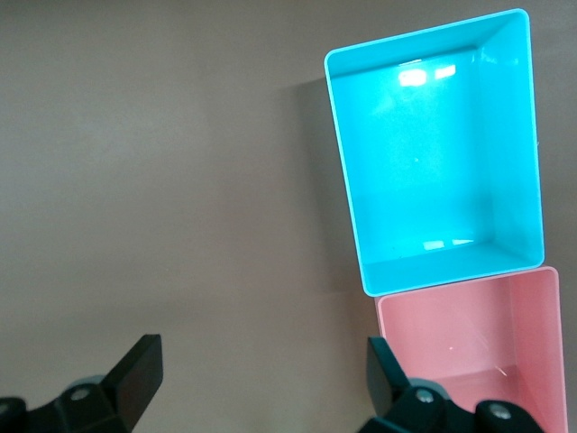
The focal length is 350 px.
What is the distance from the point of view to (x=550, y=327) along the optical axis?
1.623 ft

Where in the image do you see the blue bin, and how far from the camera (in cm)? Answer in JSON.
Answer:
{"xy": [518, 135], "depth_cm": 45.1}

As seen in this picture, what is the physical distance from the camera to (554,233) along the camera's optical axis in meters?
0.543

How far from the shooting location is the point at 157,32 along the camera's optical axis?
0.508 meters

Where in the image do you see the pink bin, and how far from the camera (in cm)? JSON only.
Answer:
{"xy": [540, 361], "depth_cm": 53.1}

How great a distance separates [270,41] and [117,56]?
0.229 meters

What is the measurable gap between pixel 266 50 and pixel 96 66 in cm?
25.7

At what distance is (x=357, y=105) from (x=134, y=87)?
1.106 feet

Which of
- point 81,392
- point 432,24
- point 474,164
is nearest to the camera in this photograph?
point 81,392

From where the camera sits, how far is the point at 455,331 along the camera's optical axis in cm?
58.1

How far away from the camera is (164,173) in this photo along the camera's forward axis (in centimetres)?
54.7

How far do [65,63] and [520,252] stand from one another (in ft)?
2.376

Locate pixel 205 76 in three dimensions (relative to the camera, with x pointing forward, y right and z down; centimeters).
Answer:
(51.8, -12.8, -21.1)

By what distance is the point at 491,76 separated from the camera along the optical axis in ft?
1.583

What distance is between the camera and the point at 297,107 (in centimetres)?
52.2

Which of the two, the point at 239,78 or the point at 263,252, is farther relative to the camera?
the point at 263,252

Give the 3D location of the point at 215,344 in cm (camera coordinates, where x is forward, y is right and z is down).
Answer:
(59.8, -12.9, 21.7)

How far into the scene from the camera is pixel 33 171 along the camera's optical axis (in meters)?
0.554

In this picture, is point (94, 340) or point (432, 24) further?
point (94, 340)
